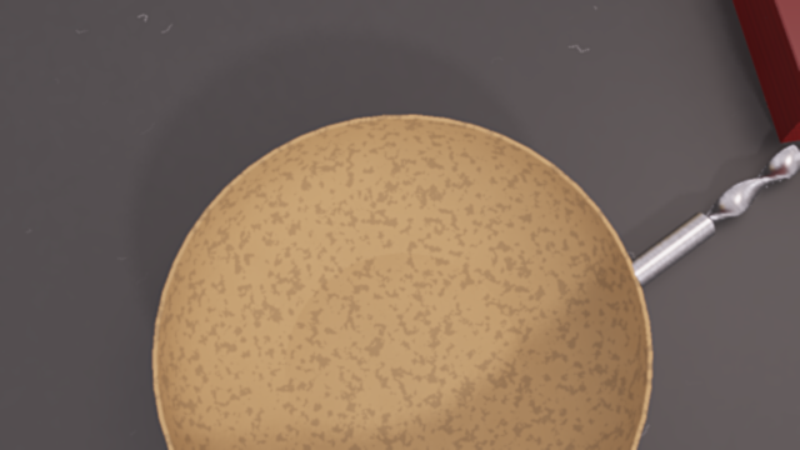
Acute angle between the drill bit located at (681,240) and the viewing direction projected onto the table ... 56 deg
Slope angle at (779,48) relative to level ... 90 deg
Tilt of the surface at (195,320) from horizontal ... 58 deg
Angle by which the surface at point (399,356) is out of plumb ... 90 deg
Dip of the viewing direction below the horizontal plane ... 70 deg
